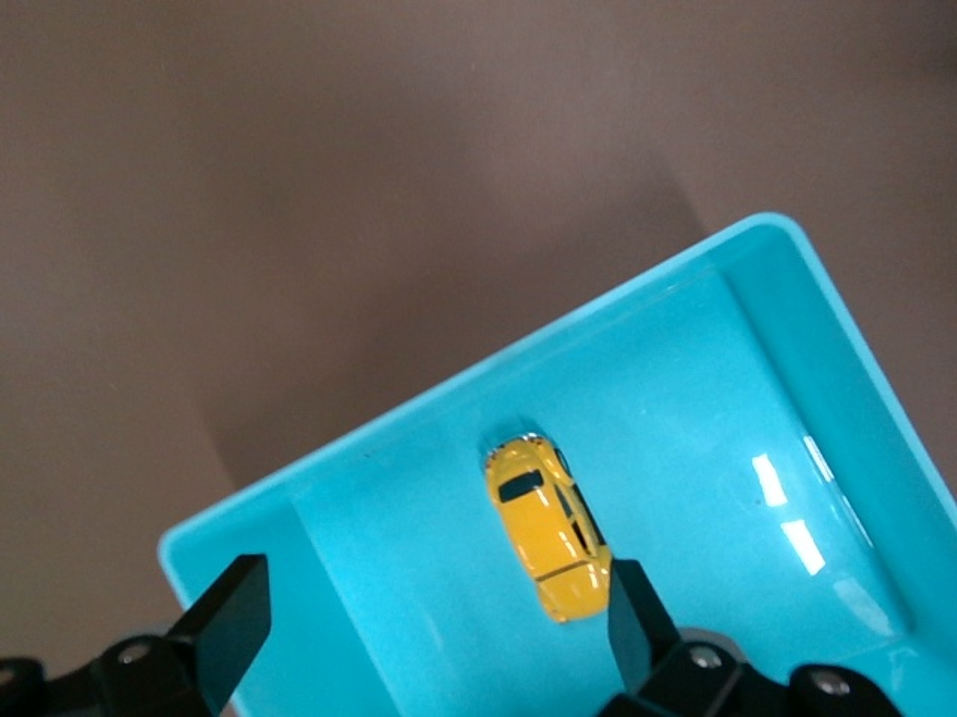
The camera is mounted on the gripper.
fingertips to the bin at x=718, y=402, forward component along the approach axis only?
Around 15.0 cm
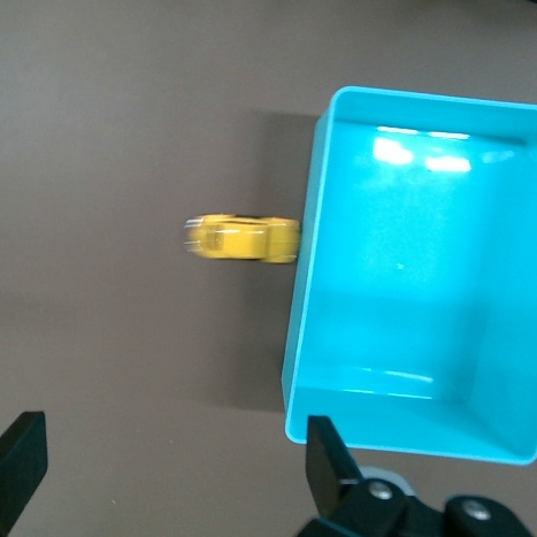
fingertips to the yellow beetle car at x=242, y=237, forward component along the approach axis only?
Around 29.7 cm
